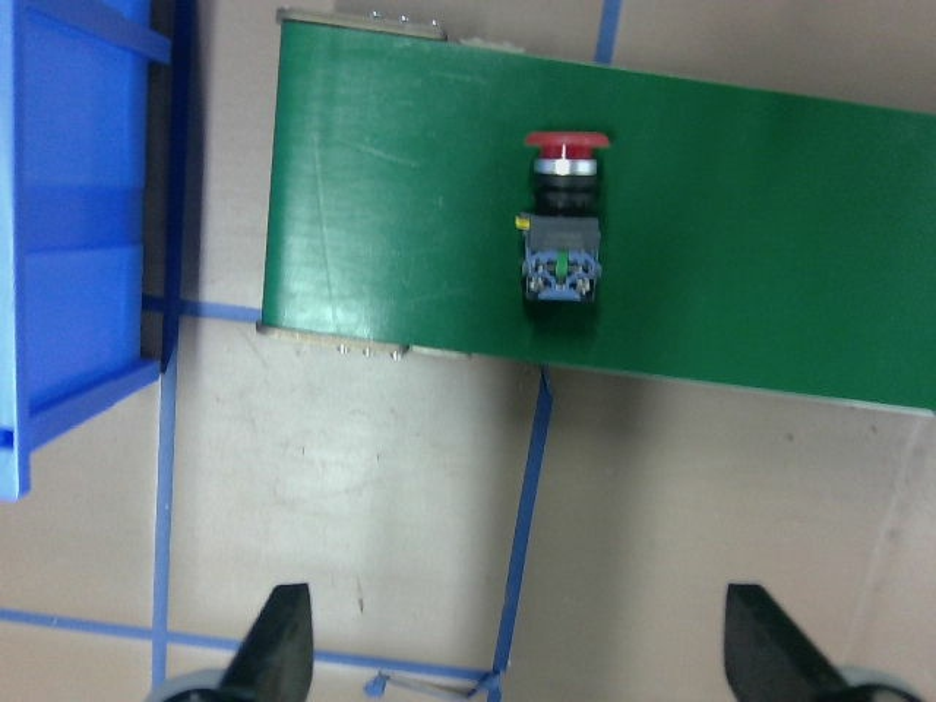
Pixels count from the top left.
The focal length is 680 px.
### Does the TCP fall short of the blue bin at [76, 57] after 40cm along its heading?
no

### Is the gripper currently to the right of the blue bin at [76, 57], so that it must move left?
yes

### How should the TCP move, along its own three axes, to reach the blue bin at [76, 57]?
19.8cm left; 17.7cm up; 17.4cm forward

